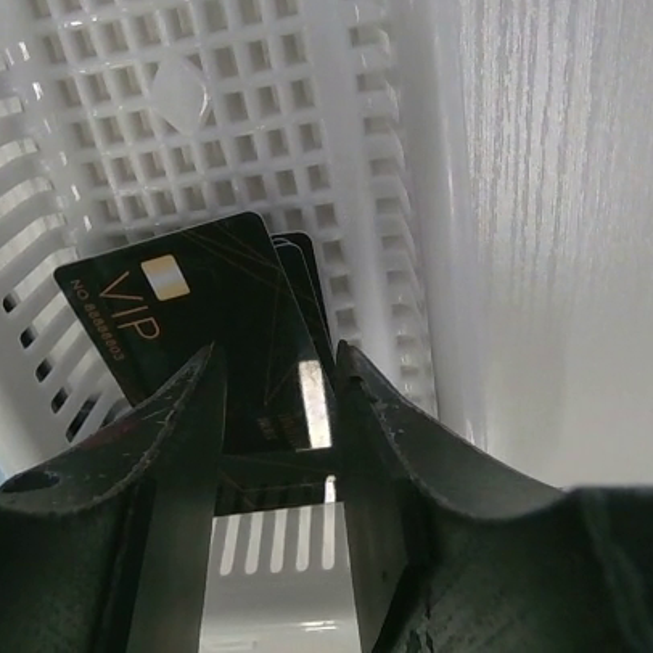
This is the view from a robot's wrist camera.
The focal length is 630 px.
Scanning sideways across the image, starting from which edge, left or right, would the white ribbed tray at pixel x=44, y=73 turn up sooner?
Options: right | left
left
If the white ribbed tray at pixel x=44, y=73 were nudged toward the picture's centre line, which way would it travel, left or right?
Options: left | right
right
